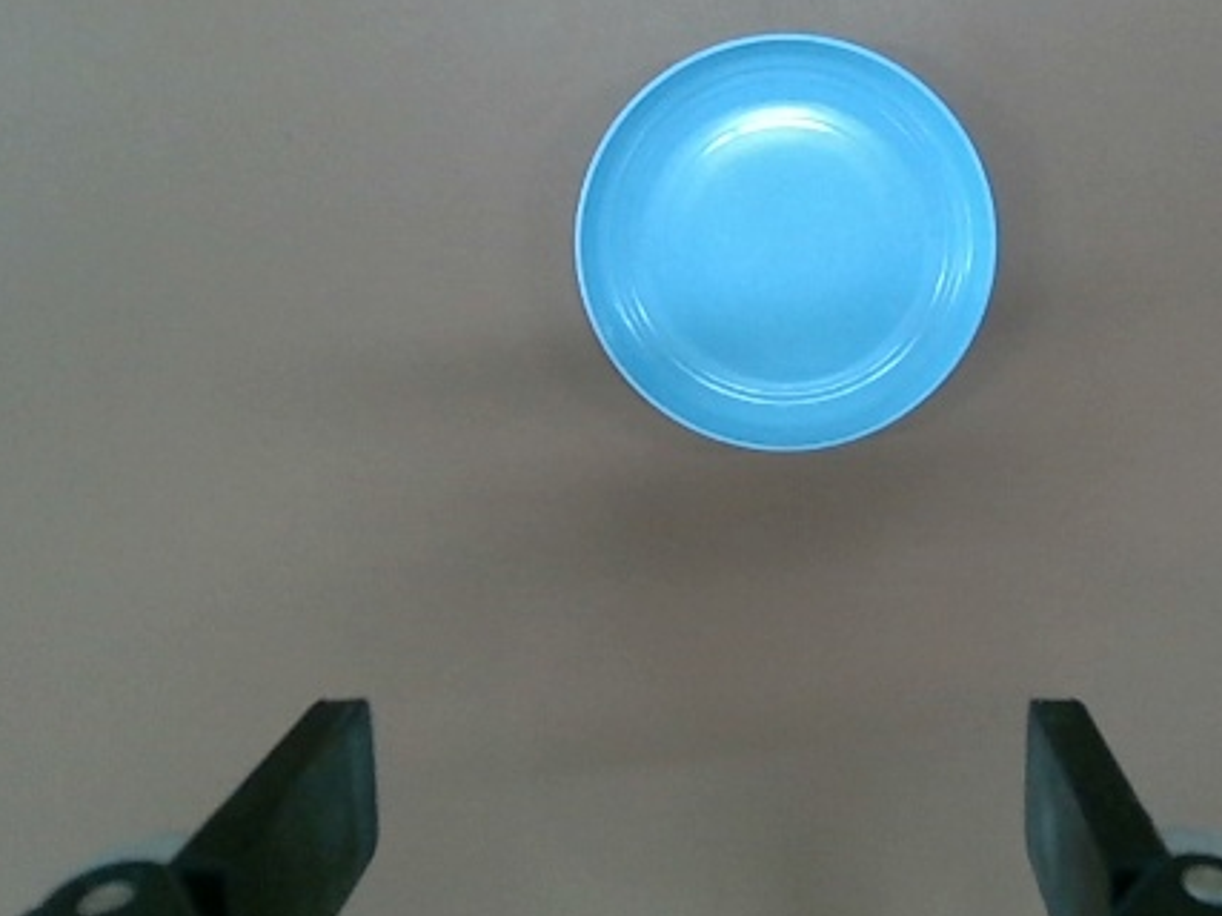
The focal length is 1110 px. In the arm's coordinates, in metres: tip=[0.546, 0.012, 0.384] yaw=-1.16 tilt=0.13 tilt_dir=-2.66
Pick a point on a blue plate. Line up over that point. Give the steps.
Blue plate: at (785, 204)
Where the gripper would land: (744, 264)
Offset right in the image ≈ 0.021 m
Offset up in the image ≈ 0.028 m
Image right, in the arm's axes = (cos(yaw), sin(yaw)) = (cos(-1.16), sin(-1.16)) = (0.399, -0.917)
Image up, in the arm's axes = (-sin(yaw), cos(yaw)) = (0.917, 0.399)
Move = offset right × image right + offset up × image up = 0.021 × (0.399, -0.917) + 0.028 × (0.917, 0.399) = (0.034, -0.008) m
New position = tip + move = (0.546, 0.012) + (0.034, -0.008) = (0.580, 0.004) m
Length of the move = √(0.034² + (-0.008)²) = 0.035 m
Lined up before the move (within 0.02 m)? 0.035 ≥ 0.02, so no
